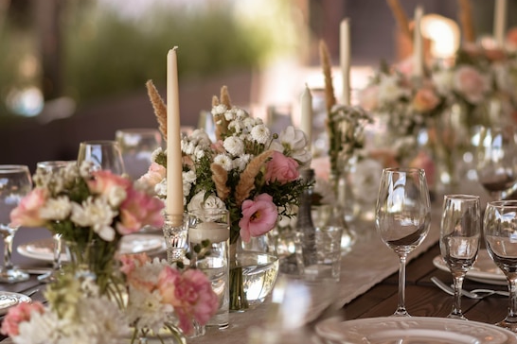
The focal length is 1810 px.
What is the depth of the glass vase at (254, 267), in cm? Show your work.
Opposite edges: (253, 237), (253, 307)
Actual span ≈ 11.1 cm
Span in pixels = 307 − 237 = 70 px
Distance = focal length × actual span ÷ span in pixels = 1810 × 11.1 ÷ 70 = 287.0 cm
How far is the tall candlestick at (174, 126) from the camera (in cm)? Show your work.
Opposite edges: (174, 46), (174, 223)
Actual span ≈ 26.4 cm
Span in pixels = 223 − 46 = 177 px
Distance = focal length × actual span ÷ span in pixels = 1810 × 26.4 ÷ 177 = 270.0 cm
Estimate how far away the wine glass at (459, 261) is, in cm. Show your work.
Opposite edges: (463, 194), (452, 318)
Actual span ≈ 19.2 cm
Span in pixels = √((463 − 452)² + (318 − 194)²) = 124 px
Distance = focal length × actual span ÷ span in pixels = 1810 × 19.2 ÷ 124 = 280.3 cm
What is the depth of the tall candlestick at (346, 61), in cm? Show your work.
Opposite edges: (345, 17), (345, 104)
Actual span ≈ 17.3 cm
Span in pixels = 104 − 17 = 87 px
Distance = focal length × actual span ÷ span in pixels = 1810 × 17.3 ÷ 87 = 359.9 cm
